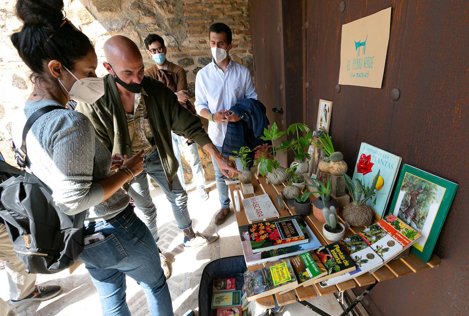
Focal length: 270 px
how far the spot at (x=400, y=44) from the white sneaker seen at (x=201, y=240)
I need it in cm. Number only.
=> 140.7
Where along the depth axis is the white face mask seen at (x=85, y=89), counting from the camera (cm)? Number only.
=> 78.0
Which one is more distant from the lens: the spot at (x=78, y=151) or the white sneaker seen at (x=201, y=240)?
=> white sneaker seen at (x=201, y=240)
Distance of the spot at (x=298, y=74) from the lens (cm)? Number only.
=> 145.9
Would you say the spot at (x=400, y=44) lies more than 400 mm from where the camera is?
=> yes
